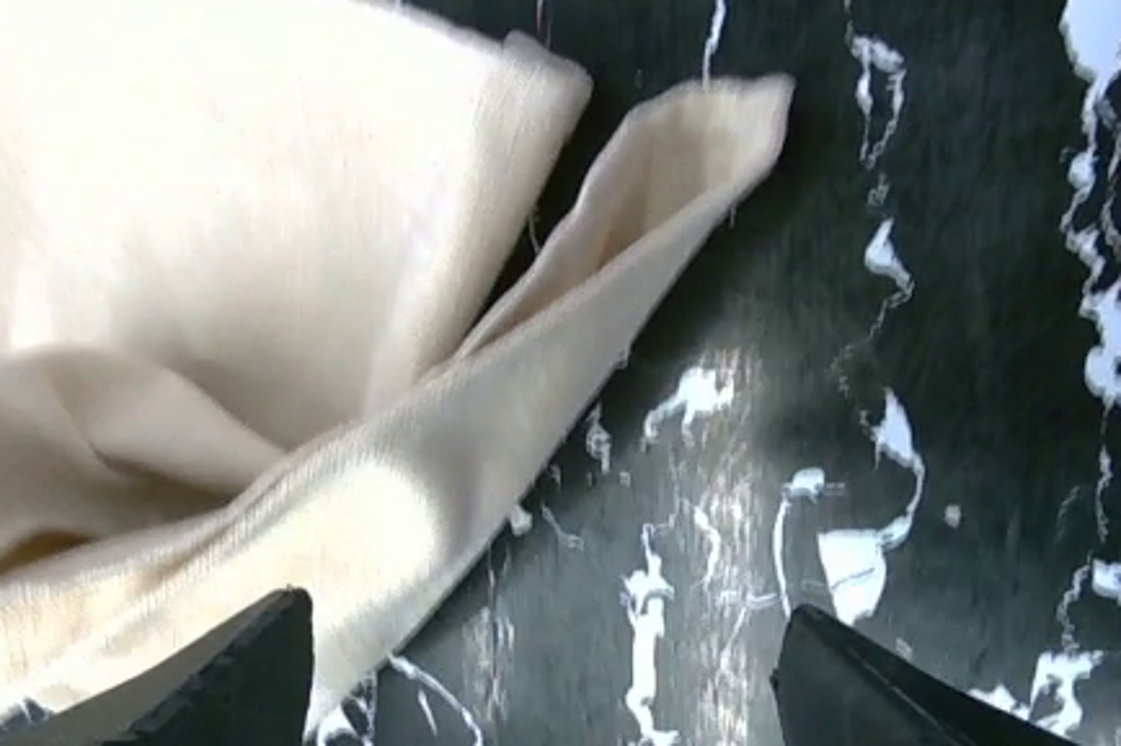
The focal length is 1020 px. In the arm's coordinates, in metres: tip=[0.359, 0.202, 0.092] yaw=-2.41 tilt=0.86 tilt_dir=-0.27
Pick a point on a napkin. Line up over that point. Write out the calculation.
Napkin: at (117, 223)
Where the gripper would land: (735, 527)
Offset right in the image ~ -0.172 m
Offset up in the image ~ 0.070 m
Image right, in the arm's axes = (cos(yaw), sin(yaw)) = (cos(-2.41), sin(-2.41)) = (-0.744, -0.668)
Image up, in the arm's axes = (-sin(yaw), cos(yaw)) = (0.668, -0.744)
Move = offset right * image right + offset up * image up = -0.172 * (-0.744, -0.668) + 0.070 * (0.668, -0.744) = (0.175, 0.063) m
Goal = tip + move = (0.359, 0.202) + (0.175, 0.063) = (0.534, 0.265) m
Distance to move = sqrt(0.175**2 + 0.063**2) = 0.186 m
Lined up to begin with (within 0.02 m)? 0.186 >= 0.02, so no
